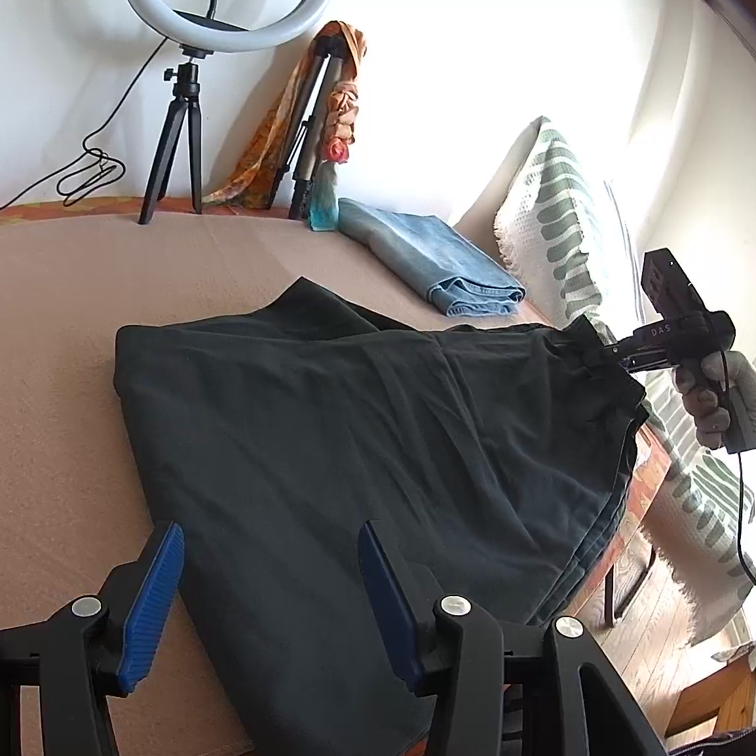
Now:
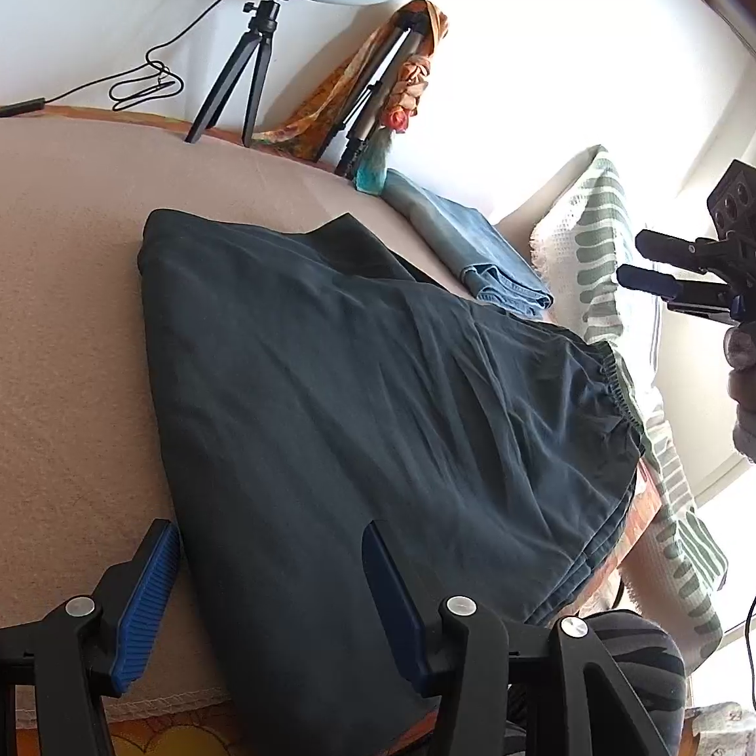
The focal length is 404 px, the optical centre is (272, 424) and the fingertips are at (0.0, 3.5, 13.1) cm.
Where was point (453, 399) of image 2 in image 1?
[424, 443]
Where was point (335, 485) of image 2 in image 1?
[316, 567]
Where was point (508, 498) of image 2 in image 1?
[489, 525]
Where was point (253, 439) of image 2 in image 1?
[238, 542]
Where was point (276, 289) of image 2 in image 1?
[242, 382]
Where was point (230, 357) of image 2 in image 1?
[209, 468]
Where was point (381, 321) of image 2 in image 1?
[346, 383]
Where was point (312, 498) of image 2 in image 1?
[296, 584]
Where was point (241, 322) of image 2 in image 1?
[214, 429]
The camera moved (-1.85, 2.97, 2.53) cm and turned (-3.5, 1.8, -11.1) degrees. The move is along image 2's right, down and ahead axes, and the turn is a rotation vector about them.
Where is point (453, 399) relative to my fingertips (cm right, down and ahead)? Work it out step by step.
In image 1: (424, 443)
Lens distortion: too large to triangulate
Depth: about 20.5 cm
Right of the camera: about 9.9 cm
Down from the camera: about -1.4 cm
From the fingertips = (right, down, depth) - fingertips = (9.9, -1.4, 20.5) - (0.0, 3.5, 13.1) = (9.9, -4.9, 7.4) cm
Between the fingers? no
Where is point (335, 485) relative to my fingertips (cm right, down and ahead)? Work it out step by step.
In image 1: (316, 567)
Lens distortion: too large to triangulate
Depth: about 14.4 cm
Right of the camera = (x - centre x) * depth / focal length = (335 - 272) * 14.4 / 404 = 2.2 cm
Down from the camera = (y - centre y) * depth / focal length = (485 - 424) * 14.4 / 404 = 2.2 cm
From the fingertips = (right, down, depth) - fingertips = (2.2, 2.2, 14.4) - (0.0, 3.5, 13.1) = (2.2, -1.3, 1.3) cm
Between the fingers? no
